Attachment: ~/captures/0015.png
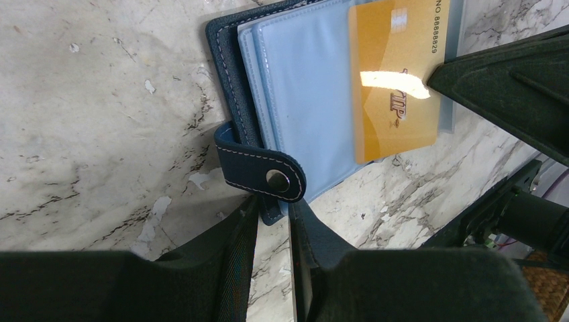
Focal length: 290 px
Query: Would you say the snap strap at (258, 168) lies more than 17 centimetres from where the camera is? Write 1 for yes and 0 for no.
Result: 0
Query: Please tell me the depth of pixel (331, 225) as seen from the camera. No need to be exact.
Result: roughly 20 centimetres
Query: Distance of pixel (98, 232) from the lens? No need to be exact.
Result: roughly 11 centimetres
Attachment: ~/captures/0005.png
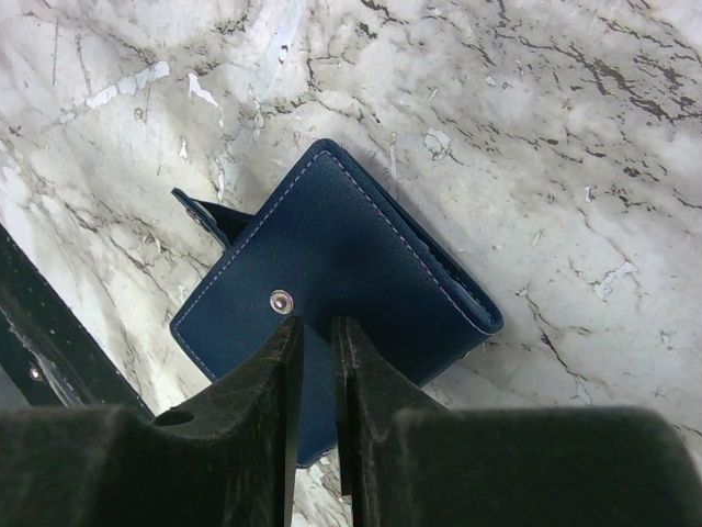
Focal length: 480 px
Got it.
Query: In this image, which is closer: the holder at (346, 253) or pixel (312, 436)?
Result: the holder at (346, 253)
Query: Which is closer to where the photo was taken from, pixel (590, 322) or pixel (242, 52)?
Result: pixel (590, 322)
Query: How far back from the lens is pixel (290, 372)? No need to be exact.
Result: roughly 11 centimetres
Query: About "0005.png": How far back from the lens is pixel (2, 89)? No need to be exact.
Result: roughly 26 centimetres
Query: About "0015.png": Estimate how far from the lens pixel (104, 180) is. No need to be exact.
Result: roughly 11 centimetres
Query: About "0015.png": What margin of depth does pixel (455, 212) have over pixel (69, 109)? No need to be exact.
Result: roughly 23 centimetres
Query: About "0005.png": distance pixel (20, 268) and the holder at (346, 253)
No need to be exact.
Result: roughly 28 centimetres
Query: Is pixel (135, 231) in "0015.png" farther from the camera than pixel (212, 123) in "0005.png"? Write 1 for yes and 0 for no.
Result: 0
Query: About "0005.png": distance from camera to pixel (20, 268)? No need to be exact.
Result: roughly 31 centimetres
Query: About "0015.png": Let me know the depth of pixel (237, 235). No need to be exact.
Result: roughly 9 centimetres
